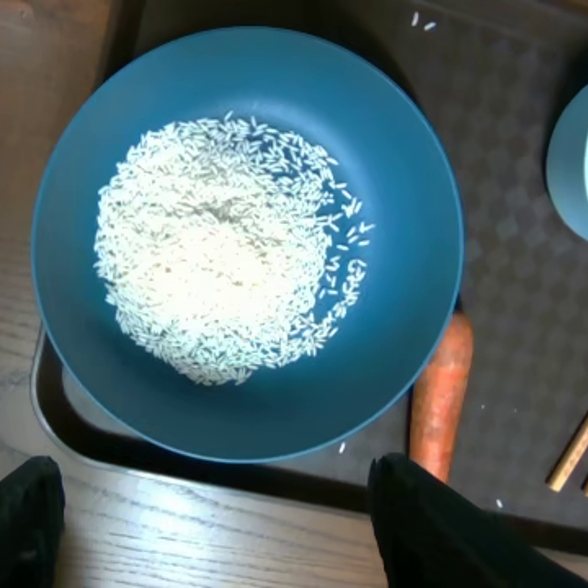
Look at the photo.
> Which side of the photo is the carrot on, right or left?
Right.
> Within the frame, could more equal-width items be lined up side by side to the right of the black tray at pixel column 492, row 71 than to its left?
No.
